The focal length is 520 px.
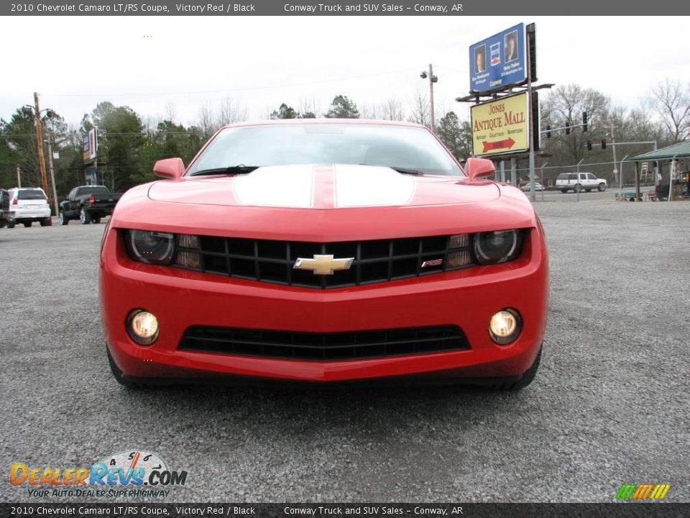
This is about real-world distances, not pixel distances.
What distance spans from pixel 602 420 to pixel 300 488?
1.30 metres

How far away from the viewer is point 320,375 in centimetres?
181

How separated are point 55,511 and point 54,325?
253cm

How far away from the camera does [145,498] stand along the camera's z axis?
1.63 meters

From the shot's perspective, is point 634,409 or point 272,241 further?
point 634,409

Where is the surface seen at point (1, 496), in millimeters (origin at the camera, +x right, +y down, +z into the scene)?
(-1063, 734, 1608)

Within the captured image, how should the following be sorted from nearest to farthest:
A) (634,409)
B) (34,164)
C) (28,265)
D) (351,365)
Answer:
(351,365) → (634,409) → (28,265) → (34,164)

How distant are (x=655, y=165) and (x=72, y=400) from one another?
36.6 m

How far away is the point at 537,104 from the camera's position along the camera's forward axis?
3008 centimetres

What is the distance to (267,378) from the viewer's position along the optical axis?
1.85m

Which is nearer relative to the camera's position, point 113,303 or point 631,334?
point 113,303

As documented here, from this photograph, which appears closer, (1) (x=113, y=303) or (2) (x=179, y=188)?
(1) (x=113, y=303)

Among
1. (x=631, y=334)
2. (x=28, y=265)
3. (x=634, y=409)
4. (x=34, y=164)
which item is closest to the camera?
(x=634, y=409)

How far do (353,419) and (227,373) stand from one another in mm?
583

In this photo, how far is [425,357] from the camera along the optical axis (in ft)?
6.18

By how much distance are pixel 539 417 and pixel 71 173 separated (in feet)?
231

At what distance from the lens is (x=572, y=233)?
1016 centimetres

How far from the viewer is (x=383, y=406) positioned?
2258 mm

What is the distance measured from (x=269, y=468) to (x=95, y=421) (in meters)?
0.84

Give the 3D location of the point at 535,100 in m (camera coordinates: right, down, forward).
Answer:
(10.98, -9.16, 30.06)

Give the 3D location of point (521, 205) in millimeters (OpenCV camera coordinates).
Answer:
(746, -226, 2199)

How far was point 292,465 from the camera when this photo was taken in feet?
5.88

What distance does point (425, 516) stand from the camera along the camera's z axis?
1540mm
